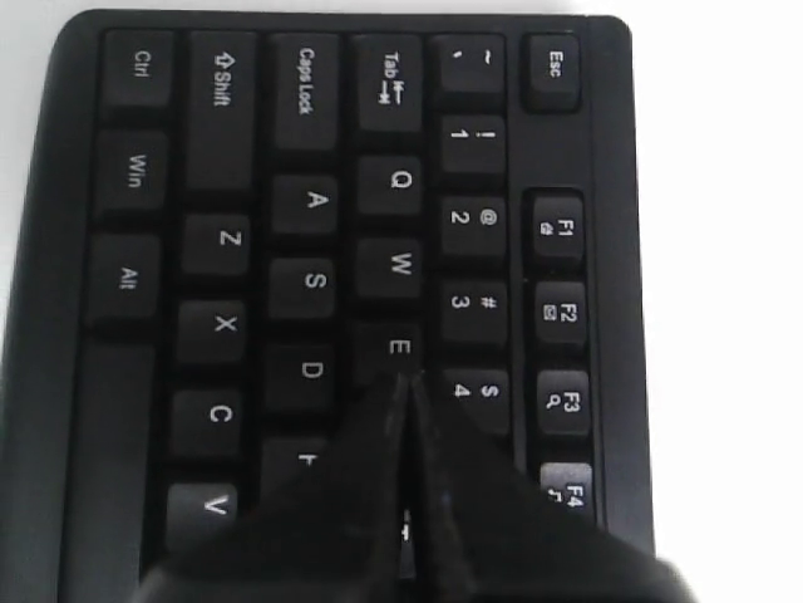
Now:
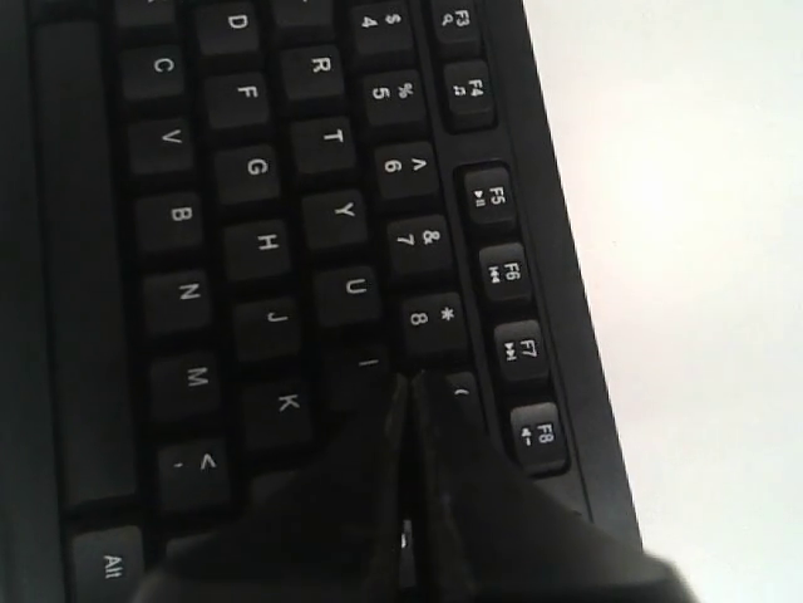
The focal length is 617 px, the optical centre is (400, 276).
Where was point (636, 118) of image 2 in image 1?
[756, 508]
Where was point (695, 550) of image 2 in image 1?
out of view
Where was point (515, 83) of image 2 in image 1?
[621, 485]
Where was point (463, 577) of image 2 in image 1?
on the gripper
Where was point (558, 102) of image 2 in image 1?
[667, 474]
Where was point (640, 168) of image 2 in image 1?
[750, 571]
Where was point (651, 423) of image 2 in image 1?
out of view
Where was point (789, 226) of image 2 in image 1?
out of view
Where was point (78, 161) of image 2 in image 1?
[108, 520]
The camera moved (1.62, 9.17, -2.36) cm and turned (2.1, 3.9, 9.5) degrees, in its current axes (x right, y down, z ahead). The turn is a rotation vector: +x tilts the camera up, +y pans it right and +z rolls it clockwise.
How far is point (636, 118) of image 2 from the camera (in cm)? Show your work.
In image 1: (756, 508)
Lens distortion: small
Corrected for the turn = (756, 508) rotated by (-2.1, -3.9, -9.5) degrees = (740, 467)
Shift in y = 467 - 118 = 349 px
Pixels from centre = 467 - 276 = 191 px
Depth = (focal length * move down - pixels from centre * move ahead) / shift = (617 * 9.17 - 191 * (-2.36)) / 349 = (5657.89 - (-450.76)) / 349 = 6108.65 / 349 = 17.5 cm
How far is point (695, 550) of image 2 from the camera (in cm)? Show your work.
In image 1: out of view, so can't triangulate
Depth by eye ~ 16.0 cm
